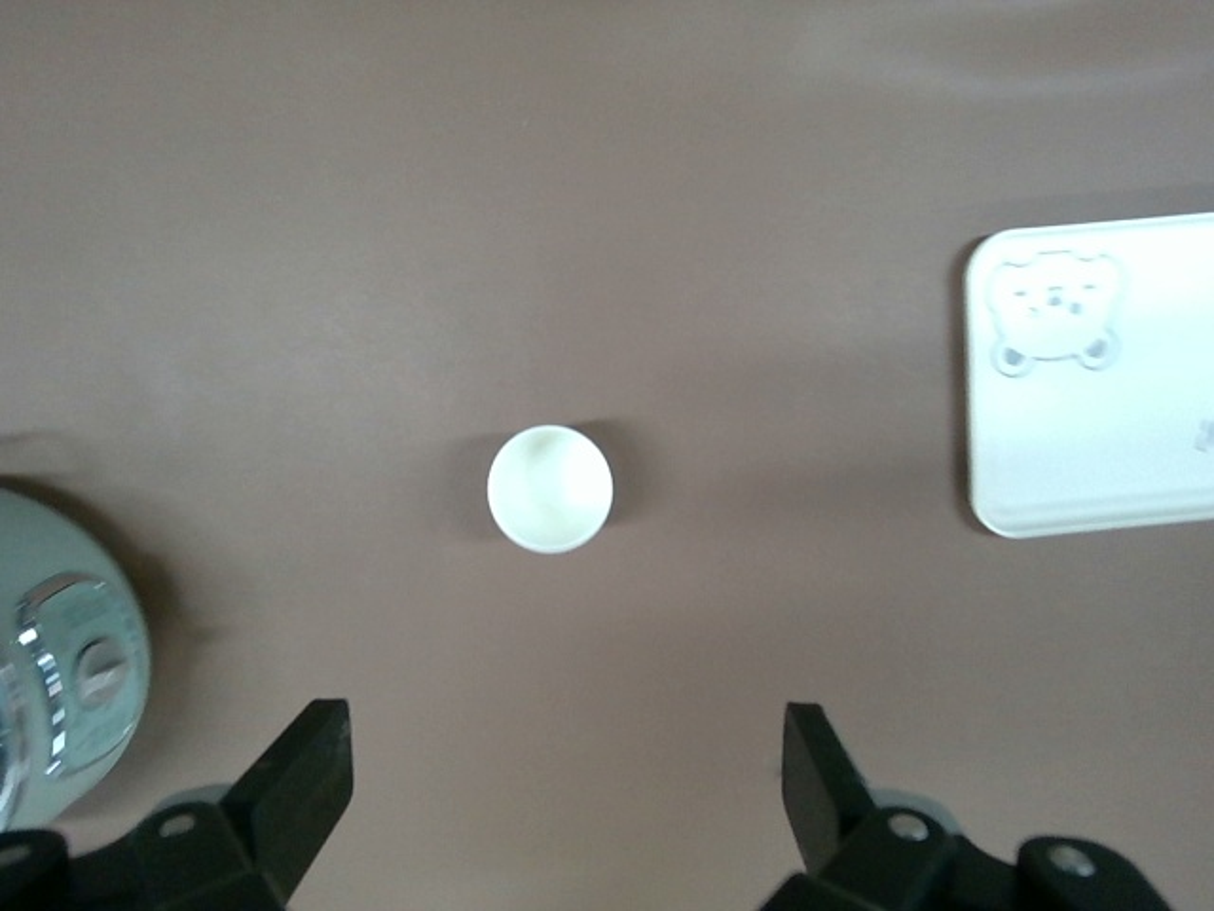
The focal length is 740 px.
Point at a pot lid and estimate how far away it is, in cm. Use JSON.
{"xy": [59, 672], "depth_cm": 42.6}
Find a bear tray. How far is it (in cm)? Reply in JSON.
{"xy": [1101, 380], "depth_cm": 53.5}
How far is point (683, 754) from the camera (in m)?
0.563
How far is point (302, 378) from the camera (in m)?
0.517
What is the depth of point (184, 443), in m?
0.519
